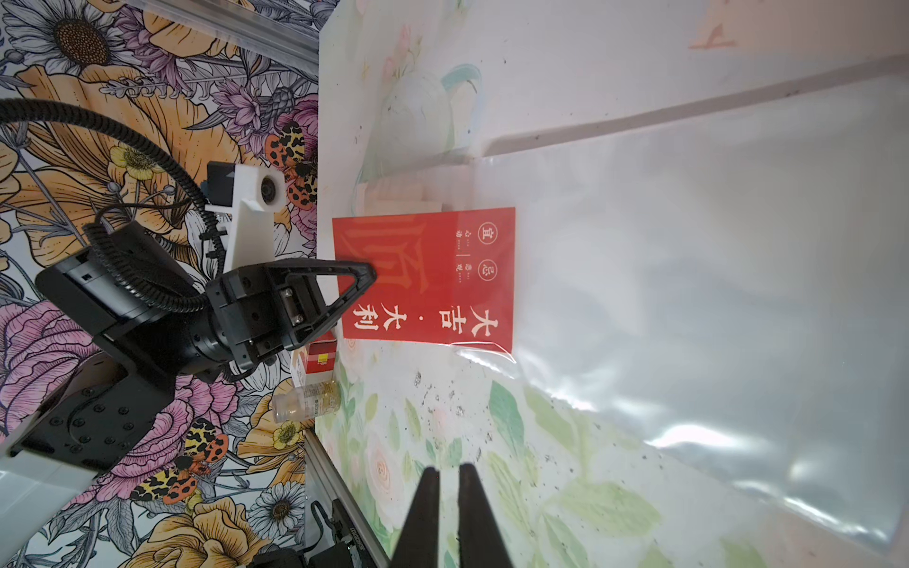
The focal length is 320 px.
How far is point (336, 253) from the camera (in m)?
0.264
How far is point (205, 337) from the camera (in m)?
0.262
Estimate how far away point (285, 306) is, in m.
0.252
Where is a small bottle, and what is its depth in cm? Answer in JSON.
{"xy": [310, 401], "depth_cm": 50.3}
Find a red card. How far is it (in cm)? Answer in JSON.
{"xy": [440, 297], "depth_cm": 24.2}
